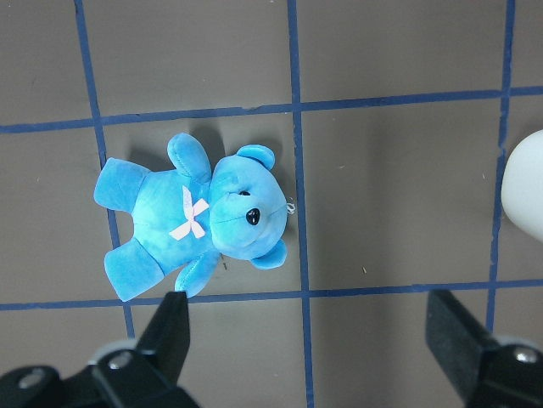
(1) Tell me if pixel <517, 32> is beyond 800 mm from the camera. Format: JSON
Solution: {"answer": false}
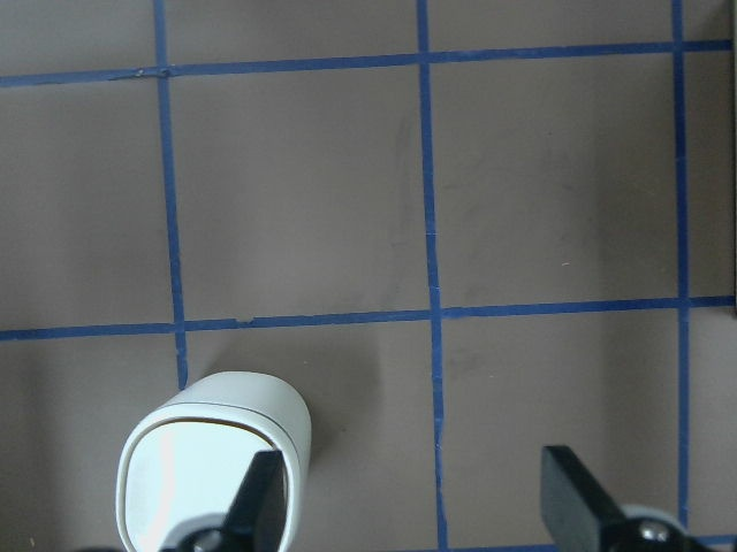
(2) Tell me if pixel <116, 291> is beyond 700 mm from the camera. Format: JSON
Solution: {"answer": false}
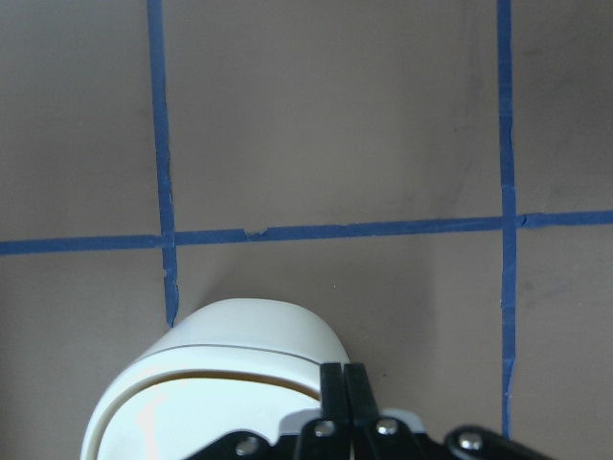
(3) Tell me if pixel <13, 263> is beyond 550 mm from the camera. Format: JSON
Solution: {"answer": false}
